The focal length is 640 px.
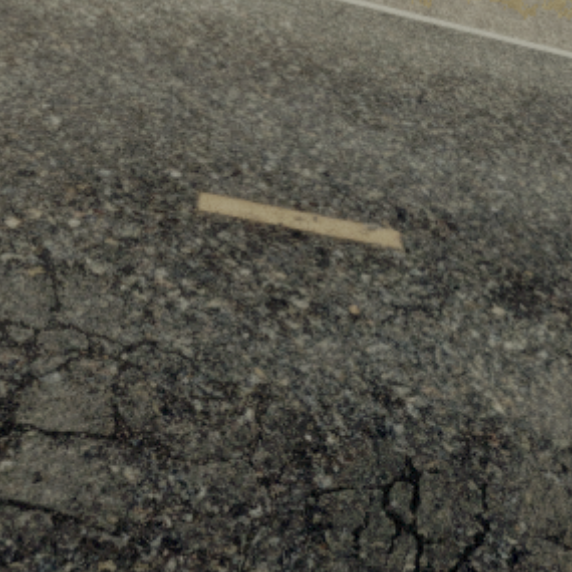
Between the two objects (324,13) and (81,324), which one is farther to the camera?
(324,13)

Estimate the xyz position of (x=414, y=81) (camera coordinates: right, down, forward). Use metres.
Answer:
(1.21, -1.97, 6.31)

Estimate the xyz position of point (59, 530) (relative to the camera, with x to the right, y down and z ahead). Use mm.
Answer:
(-1095, 1174, 2993)

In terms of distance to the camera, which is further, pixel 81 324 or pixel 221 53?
pixel 221 53

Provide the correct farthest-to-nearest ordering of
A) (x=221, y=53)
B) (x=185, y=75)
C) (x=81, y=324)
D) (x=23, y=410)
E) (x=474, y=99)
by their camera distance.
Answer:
(x=474, y=99) → (x=221, y=53) → (x=185, y=75) → (x=81, y=324) → (x=23, y=410)

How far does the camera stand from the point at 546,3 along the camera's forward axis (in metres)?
8.87

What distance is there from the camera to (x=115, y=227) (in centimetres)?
413

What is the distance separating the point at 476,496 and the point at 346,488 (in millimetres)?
787

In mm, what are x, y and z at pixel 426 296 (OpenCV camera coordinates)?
(954, 70, 4560)

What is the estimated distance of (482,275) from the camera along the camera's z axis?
4840mm

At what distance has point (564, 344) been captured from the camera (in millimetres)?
4668

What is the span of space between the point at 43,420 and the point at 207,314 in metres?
1.16

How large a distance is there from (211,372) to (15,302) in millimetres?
1211

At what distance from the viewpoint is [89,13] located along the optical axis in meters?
5.53

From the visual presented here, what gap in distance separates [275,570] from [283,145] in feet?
10.4

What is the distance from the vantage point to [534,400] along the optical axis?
169 inches

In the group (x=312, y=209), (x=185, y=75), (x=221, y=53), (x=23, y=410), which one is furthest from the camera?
(x=221, y=53)

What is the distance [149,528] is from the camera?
10.3 feet

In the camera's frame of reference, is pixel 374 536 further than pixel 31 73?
No

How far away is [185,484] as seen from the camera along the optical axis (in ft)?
10.8

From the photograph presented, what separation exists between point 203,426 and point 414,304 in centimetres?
177

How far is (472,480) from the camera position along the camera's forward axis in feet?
12.5

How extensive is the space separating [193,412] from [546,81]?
221 inches
